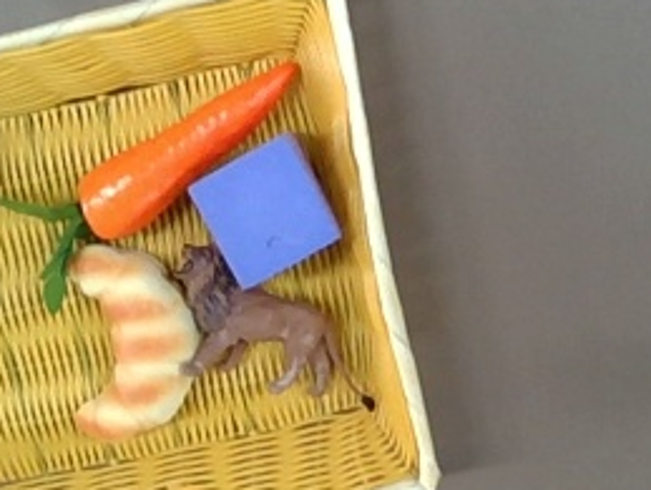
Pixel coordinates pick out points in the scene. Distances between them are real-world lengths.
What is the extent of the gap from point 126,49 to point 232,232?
11.1 centimetres

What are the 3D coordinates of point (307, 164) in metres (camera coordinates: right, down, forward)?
(-0.009, -0.045, 0.551)

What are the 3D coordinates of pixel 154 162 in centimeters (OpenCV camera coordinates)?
(-9.3, -4.5, 53.6)

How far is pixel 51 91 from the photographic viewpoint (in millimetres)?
548

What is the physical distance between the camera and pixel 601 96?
0.554 m

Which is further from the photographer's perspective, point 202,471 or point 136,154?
point 202,471

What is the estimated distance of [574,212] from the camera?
566mm

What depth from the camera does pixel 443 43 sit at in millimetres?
553

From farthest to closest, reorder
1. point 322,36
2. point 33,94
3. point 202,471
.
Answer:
point 202,471
point 33,94
point 322,36

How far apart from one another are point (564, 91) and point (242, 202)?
19.7 cm

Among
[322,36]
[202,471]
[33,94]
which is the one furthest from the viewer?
[202,471]

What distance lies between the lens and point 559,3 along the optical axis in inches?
21.49

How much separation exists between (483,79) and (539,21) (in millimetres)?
45

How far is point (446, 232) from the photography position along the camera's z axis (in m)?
0.572

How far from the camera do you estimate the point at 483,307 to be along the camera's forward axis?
579 millimetres

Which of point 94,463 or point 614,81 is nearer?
point 614,81

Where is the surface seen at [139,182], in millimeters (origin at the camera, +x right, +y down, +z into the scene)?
(-101, -34, 536)

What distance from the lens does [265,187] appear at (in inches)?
19.99

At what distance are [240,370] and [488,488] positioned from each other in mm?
171

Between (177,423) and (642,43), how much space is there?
0.352 meters

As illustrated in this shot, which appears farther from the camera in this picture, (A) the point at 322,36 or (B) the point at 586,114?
(B) the point at 586,114

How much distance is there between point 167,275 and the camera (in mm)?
564

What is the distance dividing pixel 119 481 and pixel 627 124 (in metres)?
0.368
